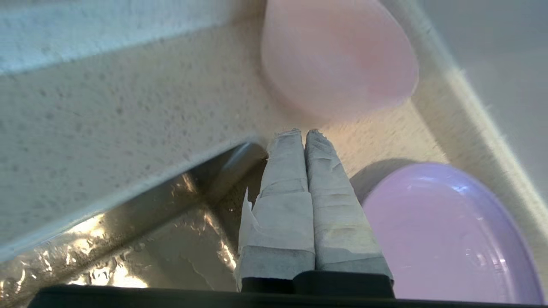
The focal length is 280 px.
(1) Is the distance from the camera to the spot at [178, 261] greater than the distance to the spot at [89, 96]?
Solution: Yes.
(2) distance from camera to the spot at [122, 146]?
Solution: Roughly 17.6 cm.
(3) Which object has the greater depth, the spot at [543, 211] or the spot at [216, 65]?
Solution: The spot at [543, 211].
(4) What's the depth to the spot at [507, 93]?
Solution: Roughly 23.6 cm.
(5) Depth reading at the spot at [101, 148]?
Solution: Roughly 17.2 cm.
